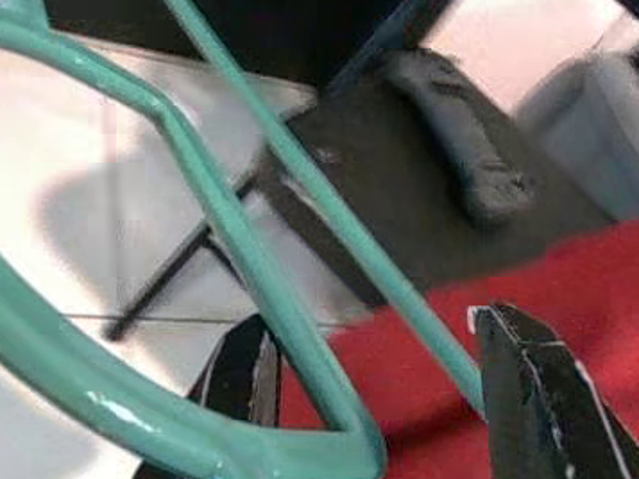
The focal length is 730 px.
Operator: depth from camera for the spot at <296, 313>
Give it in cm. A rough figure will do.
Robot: about 11cm
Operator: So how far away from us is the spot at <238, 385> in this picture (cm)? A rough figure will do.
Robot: about 9cm
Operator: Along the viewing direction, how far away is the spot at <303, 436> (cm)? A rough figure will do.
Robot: about 8cm
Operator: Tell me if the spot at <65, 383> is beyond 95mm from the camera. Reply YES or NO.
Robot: NO
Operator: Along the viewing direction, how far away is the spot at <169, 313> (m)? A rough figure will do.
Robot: about 1.01m
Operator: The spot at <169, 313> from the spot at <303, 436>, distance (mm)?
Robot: about 952mm
